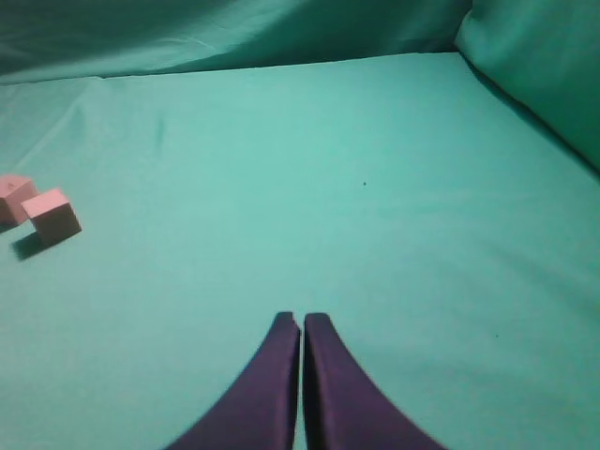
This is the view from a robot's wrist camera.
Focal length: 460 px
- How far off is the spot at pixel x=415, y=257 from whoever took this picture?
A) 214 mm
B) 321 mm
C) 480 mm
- B
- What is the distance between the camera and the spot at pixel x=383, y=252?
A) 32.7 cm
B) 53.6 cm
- A
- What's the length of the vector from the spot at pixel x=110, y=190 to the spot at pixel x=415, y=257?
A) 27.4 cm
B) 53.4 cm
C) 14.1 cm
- A
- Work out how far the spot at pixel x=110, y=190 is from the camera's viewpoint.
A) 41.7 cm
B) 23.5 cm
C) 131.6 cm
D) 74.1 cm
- A
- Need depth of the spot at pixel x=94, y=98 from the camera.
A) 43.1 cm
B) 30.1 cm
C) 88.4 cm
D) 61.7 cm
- D
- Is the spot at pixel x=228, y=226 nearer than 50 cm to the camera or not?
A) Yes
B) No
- A
